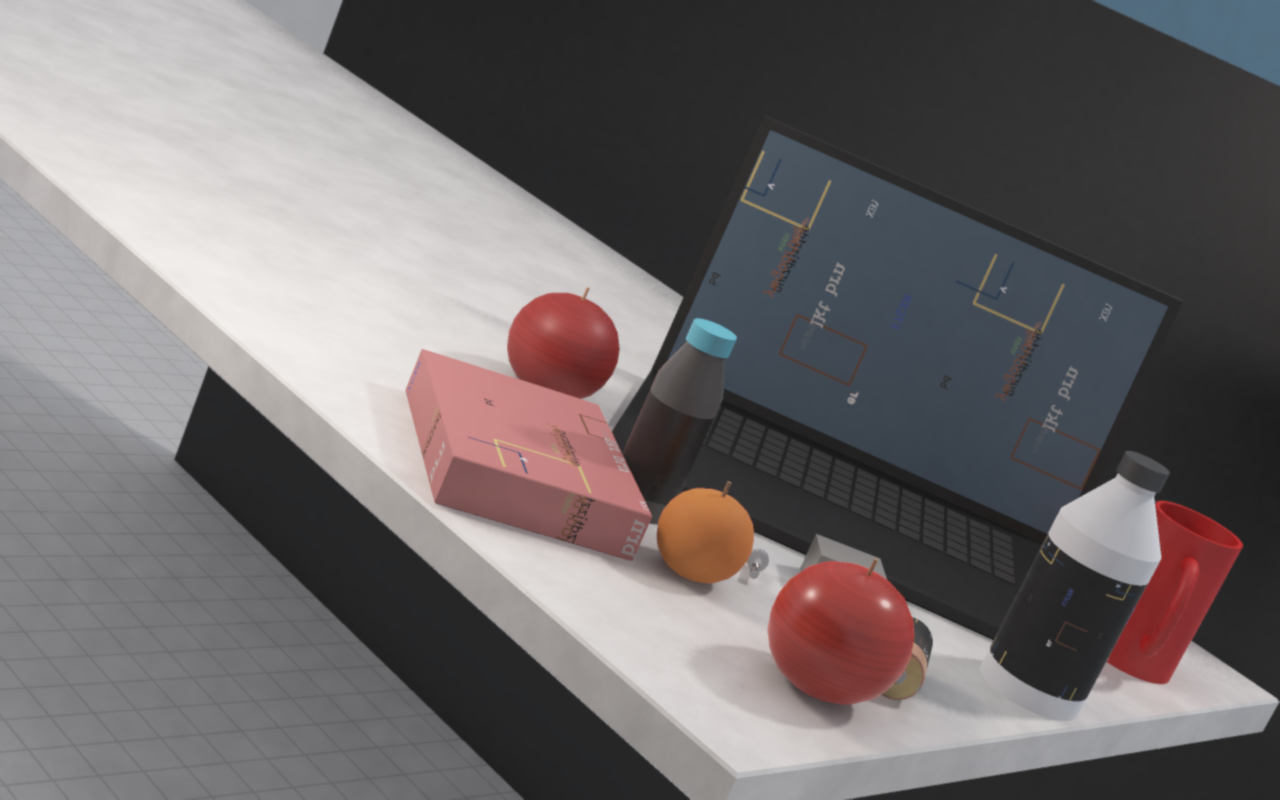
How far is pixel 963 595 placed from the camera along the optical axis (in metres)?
1.417

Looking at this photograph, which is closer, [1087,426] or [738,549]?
[738,549]

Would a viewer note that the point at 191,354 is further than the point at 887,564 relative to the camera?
Yes

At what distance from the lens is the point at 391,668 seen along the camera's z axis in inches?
96.37

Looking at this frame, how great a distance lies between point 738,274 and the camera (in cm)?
161.6

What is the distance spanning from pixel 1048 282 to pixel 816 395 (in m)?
0.201

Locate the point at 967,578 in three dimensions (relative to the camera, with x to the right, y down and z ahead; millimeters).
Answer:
(233, 127, 1455)

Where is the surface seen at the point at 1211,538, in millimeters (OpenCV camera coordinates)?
(409, 99, 1466)

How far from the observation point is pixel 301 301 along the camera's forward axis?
146.6cm

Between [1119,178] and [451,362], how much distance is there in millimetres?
749

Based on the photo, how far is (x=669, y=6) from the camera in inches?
86.85

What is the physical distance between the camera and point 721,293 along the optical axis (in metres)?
1.618

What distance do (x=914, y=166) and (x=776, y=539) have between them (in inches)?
27.24

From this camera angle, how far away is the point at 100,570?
238.7 cm

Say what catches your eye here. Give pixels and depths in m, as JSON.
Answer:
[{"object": "box", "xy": [524, 456], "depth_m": 1.256}, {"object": "bolt", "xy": [757, 562], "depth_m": 1.317}]

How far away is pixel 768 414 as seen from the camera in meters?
1.622

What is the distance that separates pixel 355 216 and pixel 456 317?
202 mm

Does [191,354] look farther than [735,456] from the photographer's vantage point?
Yes
